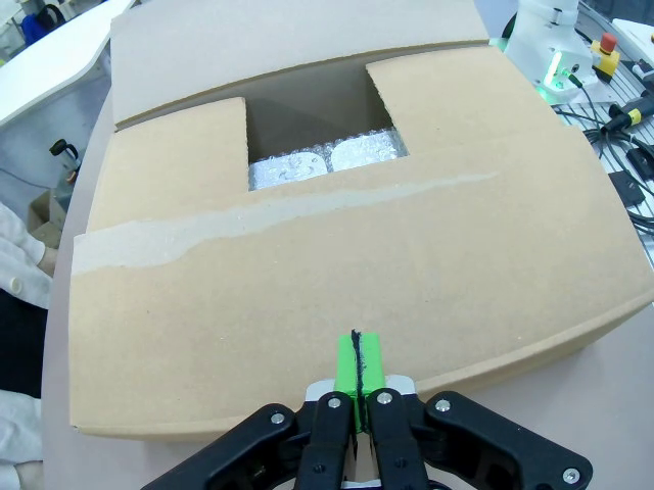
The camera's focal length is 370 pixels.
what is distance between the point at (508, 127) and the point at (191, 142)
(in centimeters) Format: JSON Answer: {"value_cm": 22.1}
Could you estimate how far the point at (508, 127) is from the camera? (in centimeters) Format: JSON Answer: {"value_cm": 22.2}
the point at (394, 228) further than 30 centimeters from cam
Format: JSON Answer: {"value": false}
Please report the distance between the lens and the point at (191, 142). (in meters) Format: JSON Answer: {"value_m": 0.247}
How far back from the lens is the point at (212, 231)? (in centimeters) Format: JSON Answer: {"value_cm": 19.5}
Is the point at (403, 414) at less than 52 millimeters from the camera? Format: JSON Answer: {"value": false}
